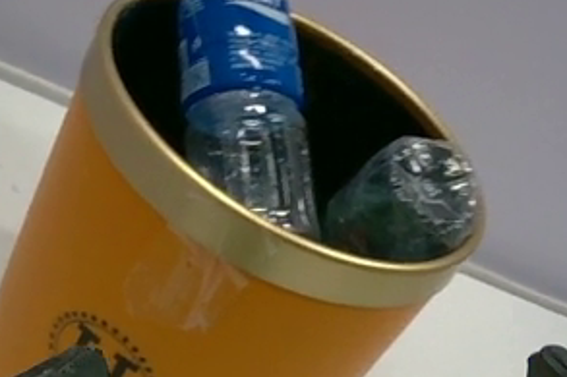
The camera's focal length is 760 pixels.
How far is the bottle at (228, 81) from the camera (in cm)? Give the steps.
Physical size ≈ 6.1 cm
Opposite edges: (182, 87), (299, 73)
Apparent size = √((299 − 182)² + (87 − 73)²) = 118 px
Distance from the camera = focal length × physical size / apparent size = 760 × 6.1 / 118 = 39.3 cm
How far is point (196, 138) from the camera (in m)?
0.385
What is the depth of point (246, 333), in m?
0.345
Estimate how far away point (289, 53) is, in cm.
39.4
